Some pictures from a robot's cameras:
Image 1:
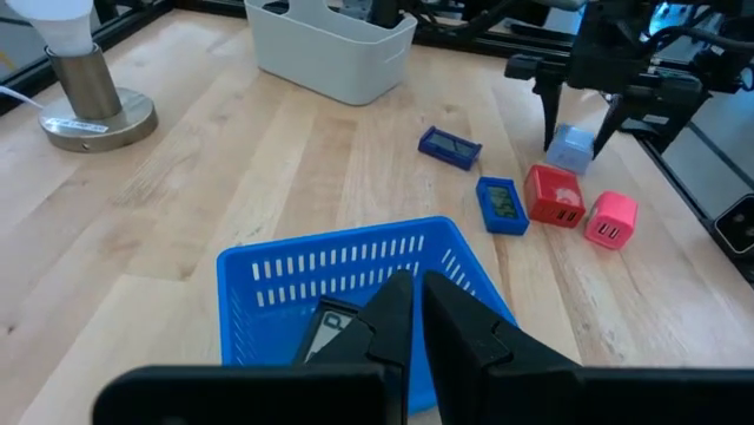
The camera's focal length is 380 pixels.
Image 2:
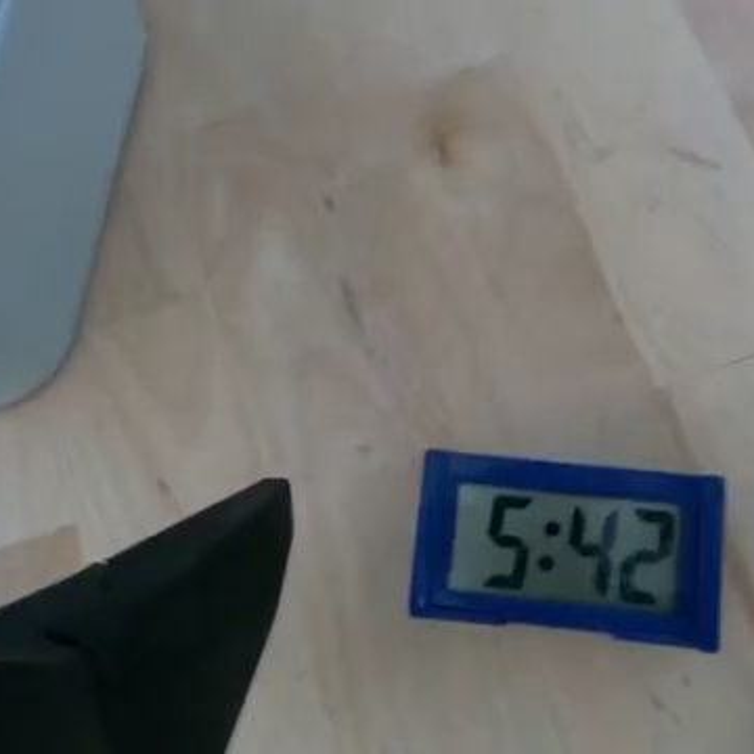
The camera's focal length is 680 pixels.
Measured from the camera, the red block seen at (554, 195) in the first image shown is 14 inches away.
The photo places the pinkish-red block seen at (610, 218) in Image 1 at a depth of 13 inches.
